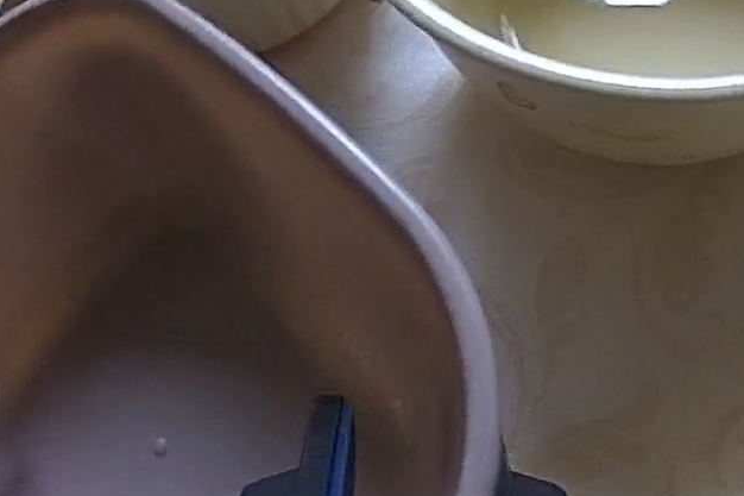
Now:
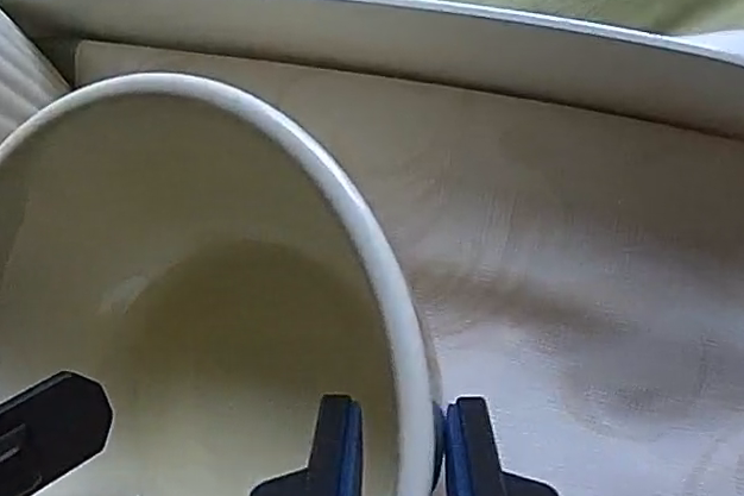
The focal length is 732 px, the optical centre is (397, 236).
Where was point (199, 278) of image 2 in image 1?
out of view
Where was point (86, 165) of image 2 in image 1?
out of view
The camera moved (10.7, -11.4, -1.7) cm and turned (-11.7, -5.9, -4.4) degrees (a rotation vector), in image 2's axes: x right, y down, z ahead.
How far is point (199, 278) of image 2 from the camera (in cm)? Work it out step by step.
Match in image 1: out of view, so can't triangulate
Estimated depth ~ 15.1 cm
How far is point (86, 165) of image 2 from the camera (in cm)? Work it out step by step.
Match in image 1: out of view, so can't triangulate
Estimated depth ~ 12.9 cm
